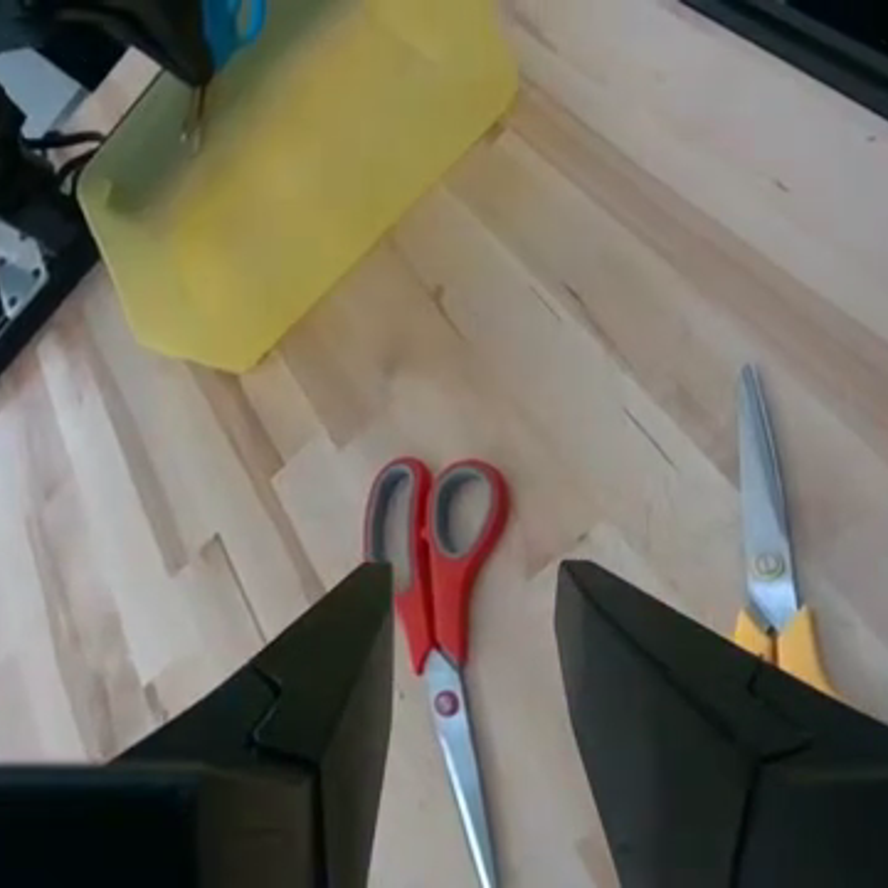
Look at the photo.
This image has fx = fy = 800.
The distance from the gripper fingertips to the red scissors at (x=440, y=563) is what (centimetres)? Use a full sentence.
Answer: The separation between the fingertips and the red scissors at (x=440, y=563) measures 25.1cm.
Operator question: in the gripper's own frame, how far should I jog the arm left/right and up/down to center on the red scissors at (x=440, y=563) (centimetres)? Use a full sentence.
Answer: The sideways and vertical offset from the gripper's axis to the red scissors at (x=440, y=563) is 0.4cm right and 11.4cm down.
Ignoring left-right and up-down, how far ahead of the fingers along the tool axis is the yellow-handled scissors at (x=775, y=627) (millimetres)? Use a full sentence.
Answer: Looking down the gripper's axis, the fingertips are behind the yellow-handled scissors at (x=775, y=627) by 145mm.
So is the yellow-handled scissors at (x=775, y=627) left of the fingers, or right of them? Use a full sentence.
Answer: To line up with the yellow-handled scissors at (x=775, y=627), the gripper must shift right.
